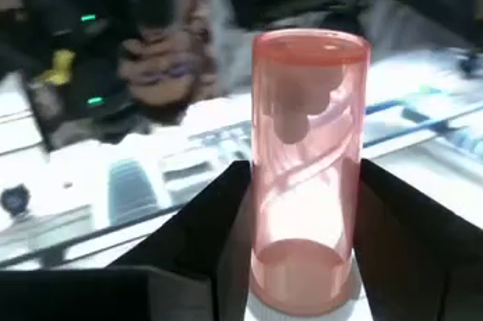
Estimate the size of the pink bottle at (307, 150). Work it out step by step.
Physical size ≈ 6.1 cm
Edges: (302, 316), (312, 30)
Size in the image = √((312 − 302)² + (316 − 30)²) = 286 px
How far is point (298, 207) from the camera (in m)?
0.092
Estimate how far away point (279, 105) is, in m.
0.089
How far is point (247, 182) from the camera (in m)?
0.092
